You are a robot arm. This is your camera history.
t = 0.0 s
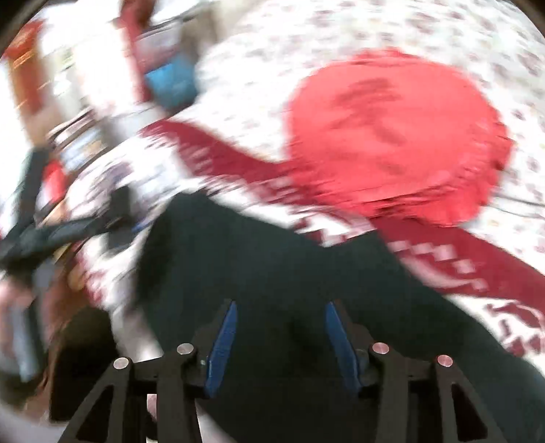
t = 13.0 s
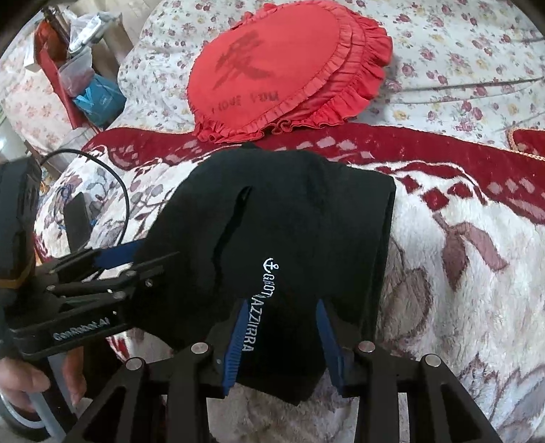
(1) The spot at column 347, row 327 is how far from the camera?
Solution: 3.3 in
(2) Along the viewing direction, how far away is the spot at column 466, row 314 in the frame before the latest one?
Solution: 5.0 in
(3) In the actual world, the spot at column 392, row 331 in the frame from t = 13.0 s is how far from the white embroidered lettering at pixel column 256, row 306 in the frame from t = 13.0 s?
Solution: 3.5 in
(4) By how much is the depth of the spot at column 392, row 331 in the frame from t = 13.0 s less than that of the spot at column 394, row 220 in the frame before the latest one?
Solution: 5.6 in
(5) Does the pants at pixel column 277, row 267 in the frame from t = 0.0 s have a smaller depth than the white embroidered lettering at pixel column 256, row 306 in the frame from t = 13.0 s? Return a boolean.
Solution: false
